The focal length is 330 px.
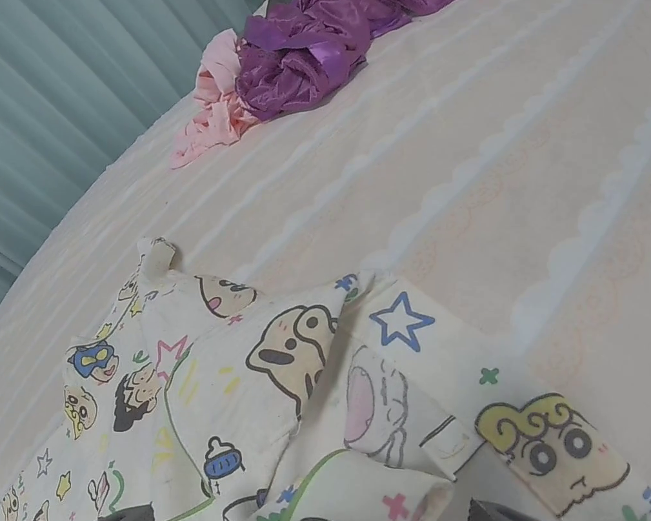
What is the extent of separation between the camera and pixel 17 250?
1.129 meters

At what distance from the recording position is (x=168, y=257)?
10.61 inches

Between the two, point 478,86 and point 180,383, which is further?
point 478,86

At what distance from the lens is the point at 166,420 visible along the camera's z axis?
6.10 inches

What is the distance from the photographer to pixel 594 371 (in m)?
0.095

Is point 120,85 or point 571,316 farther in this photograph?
point 120,85

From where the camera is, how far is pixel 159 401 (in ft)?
0.567

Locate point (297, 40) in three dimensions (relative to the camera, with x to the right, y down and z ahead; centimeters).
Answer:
(-2.9, -25.6, 36.7)

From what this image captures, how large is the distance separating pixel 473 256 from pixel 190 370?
14.0 centimetres

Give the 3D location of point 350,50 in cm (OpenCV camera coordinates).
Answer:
(3.1, -25.1, 38.3)

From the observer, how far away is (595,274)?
11.8 centimetres

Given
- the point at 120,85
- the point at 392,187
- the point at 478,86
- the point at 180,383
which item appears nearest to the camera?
the point at 180,383

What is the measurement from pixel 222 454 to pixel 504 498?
108mm

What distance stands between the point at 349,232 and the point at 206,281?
0.089 metres

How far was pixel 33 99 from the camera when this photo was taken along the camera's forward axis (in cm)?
101.5

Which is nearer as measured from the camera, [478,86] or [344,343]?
[344,343]

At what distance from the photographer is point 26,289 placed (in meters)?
0.670

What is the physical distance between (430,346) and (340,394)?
0.133ft

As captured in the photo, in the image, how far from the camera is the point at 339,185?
237 millimetres

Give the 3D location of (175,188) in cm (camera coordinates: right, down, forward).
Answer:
(-19.3, -10.0, 42.0)

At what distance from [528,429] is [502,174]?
13.8cm

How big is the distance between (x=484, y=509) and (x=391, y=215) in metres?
0.154

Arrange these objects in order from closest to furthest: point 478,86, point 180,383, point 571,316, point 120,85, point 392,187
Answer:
point 571,316
point 180,383
point 392,187
point 478,86
point 120,85
